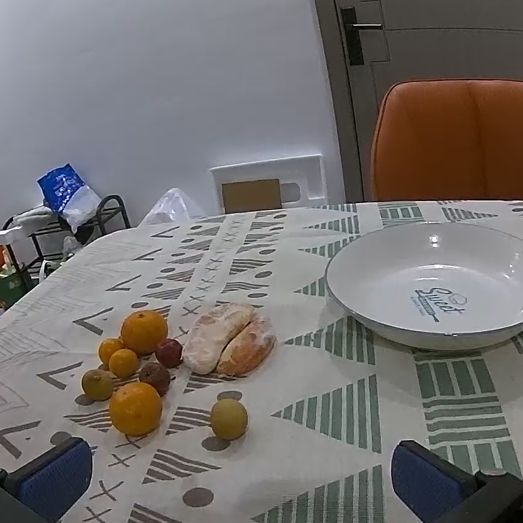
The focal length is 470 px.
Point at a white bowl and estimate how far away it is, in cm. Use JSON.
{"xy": [437, 285], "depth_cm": 40.7}
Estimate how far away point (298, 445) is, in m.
0.287
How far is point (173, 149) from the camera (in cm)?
186.8
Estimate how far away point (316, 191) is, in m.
1.793
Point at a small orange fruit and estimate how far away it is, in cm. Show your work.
Location: (136, 404)
Edges: (135, 381), (135, 436)
Apparent span = 436 - 381 = 55 px
Real span ≈ 3.8 cm
Depth = focal length * real span / apparent span = 470 * 3.8 / 55 = 32.5 cm
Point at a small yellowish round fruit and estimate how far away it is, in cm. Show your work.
Location: (227, 413)
Edges: (229, 398), (229, 440)
Apparent span = 440 - 398 = 42 px
Real span ≈ 2.7 cm
Depth = focal length * real span / apparent span = 470 * 2.7 / 42 = 30.2 cm
